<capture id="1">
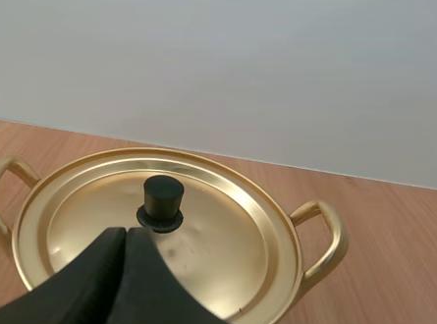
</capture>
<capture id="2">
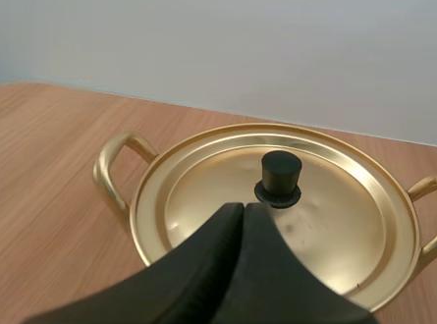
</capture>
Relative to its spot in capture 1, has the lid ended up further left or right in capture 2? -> right
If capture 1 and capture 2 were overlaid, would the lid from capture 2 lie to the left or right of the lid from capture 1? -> right
